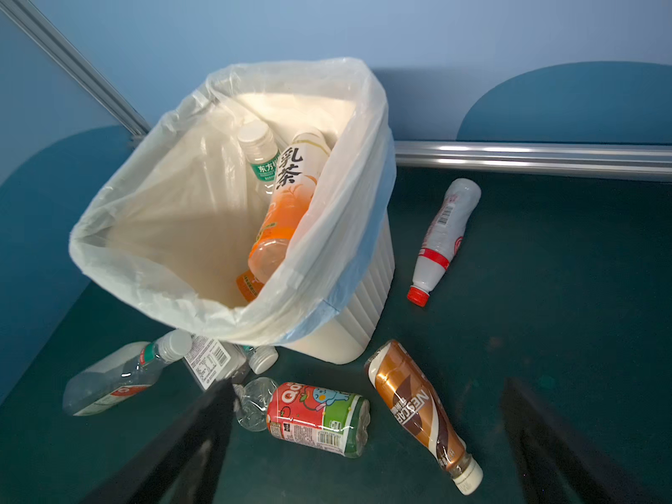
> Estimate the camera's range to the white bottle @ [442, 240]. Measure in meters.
Around 0.419 meters.
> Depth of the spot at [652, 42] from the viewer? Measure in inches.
Around 10.7 inches.
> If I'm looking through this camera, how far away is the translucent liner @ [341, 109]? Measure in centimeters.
Around 27.4 centimeters.
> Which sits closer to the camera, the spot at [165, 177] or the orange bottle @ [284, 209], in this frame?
The orange bottle @ [284, 209].
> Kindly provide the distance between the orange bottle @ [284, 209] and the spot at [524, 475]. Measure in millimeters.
Around 203 millimeters.
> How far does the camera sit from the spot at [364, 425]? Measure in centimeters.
Around 36.5 centimeters.
